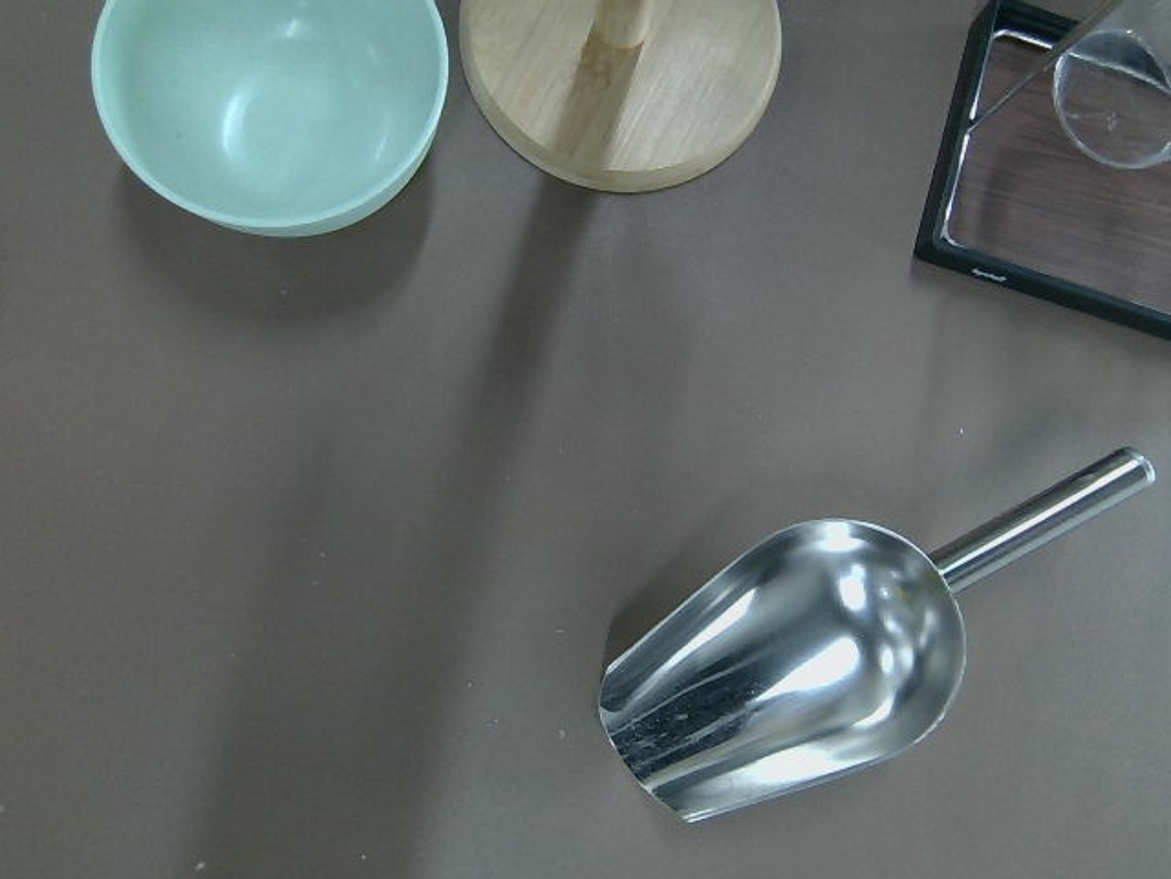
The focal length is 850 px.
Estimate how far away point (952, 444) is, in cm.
38.8
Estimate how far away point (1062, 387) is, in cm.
39.6
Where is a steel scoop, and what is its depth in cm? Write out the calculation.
Position in the image: (805, 669)
Opposite edges: (851, 521), (925, 737)
Size in the image = √((925 − 851)² + (737 − 521)²) = 228 px
Actual size ≈ 9.4 cm
Depth = focal length × actual size ÷ size in the image = 850 × 9.4 ÷ 228 = 35.0 cm
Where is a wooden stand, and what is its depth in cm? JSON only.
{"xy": [619, 83], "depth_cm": 39.1}
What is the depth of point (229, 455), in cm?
36.0
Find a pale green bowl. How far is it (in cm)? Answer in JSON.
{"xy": [271, 107], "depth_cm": 37.6}
